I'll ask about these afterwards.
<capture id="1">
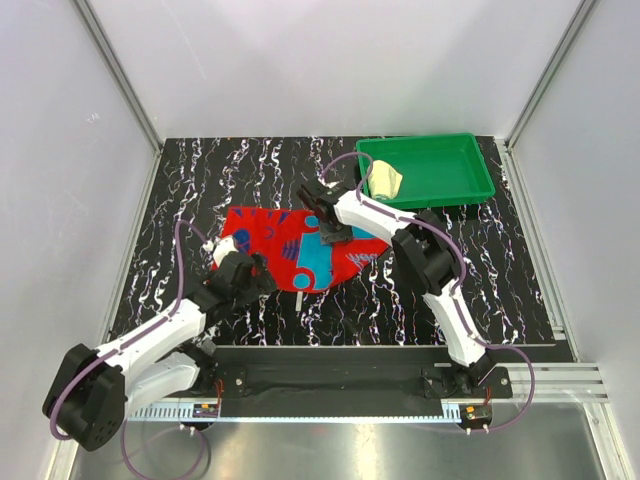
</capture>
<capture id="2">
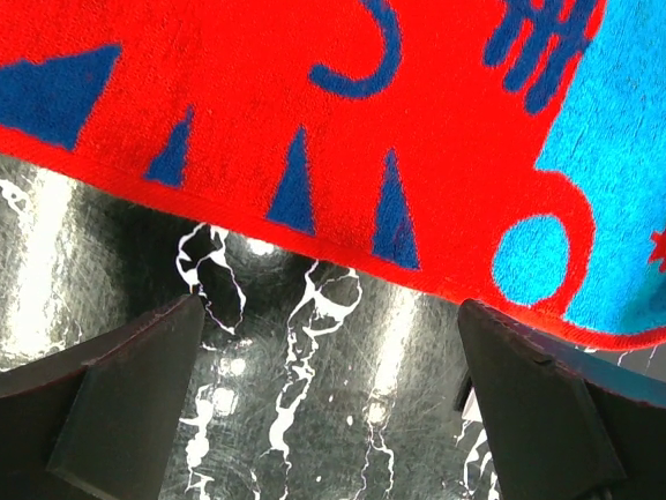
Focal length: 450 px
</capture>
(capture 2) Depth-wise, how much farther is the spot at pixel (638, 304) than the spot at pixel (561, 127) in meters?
roughly 0.035 metres
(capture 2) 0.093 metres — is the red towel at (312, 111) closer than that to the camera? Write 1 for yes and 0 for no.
0
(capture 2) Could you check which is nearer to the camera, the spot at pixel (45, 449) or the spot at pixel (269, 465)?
the spot at pixel (45, 449)
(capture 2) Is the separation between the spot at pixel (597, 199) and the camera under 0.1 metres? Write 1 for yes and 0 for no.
0
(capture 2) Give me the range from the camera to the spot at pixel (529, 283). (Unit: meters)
roughly 0.213 metres
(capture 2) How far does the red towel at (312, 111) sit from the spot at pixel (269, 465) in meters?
roughly 0.146 metres
